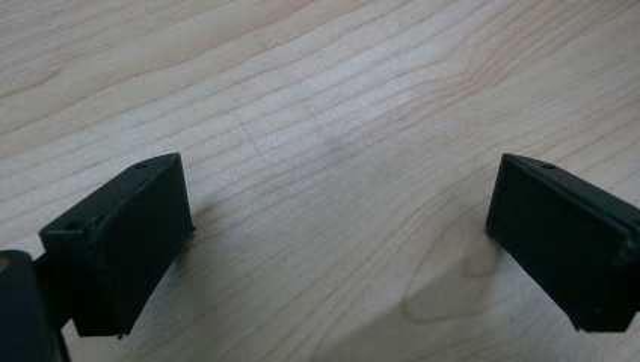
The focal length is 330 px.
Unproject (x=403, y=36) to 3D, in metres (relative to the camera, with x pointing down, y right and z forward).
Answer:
(-0.056, 0.032, 0.126)

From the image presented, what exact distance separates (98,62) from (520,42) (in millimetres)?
159

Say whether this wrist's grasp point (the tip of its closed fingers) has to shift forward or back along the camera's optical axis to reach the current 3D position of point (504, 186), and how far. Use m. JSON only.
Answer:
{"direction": "back", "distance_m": 0.025}

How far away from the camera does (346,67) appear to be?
12.0 centimetres

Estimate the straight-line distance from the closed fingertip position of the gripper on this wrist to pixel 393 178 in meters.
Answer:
0.019

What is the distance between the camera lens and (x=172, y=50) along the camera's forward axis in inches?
4.78

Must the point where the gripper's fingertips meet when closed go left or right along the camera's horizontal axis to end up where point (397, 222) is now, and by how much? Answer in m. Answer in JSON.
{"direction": "right", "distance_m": 0.019}

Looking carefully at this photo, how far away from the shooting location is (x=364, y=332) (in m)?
0.087

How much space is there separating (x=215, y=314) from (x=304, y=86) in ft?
0.258

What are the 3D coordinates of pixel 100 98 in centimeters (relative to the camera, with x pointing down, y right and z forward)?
(-2.9, -7.7, 11.3)

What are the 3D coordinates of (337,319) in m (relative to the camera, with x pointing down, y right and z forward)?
(0.037, 0.005, 0.088)

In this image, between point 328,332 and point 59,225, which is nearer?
point 59,225

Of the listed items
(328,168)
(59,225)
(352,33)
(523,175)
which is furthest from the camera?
(352,33)

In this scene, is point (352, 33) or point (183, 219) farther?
point (352, 33)

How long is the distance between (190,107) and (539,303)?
0.123 metres

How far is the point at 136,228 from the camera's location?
0.218 ft

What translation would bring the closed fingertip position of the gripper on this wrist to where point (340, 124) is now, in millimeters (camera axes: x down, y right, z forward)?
(-15, 2, 3)

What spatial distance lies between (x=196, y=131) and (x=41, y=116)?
2.11 inches

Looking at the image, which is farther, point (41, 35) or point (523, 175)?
point (41, 35)

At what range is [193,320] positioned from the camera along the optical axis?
8.7cm

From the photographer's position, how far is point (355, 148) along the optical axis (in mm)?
108

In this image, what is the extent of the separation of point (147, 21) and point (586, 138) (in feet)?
0.544

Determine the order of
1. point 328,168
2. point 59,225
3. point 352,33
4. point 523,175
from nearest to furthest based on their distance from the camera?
1. point 59,225
2. point 523,175
3. point 328,168
4. point 352,33

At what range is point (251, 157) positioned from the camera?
4.17 inches

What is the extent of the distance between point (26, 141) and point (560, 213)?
15.2cm

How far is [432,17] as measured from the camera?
0.130 metres

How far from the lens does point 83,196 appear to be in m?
0.100
